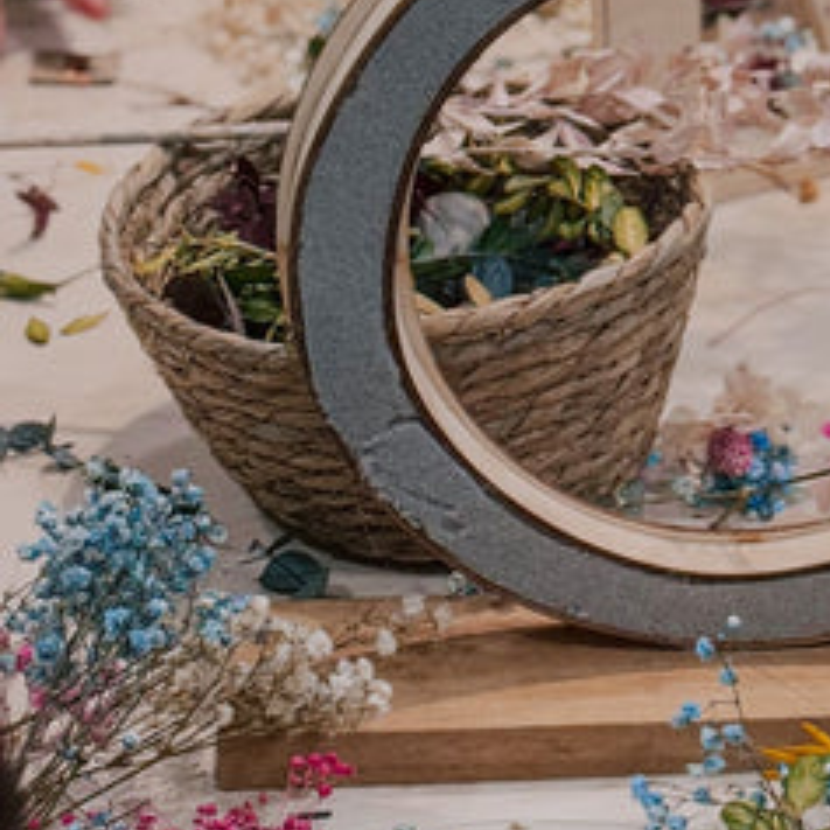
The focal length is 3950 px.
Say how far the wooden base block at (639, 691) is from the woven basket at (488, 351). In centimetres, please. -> 10.6 centimetres
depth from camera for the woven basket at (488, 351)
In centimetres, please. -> 112.7 centimetres
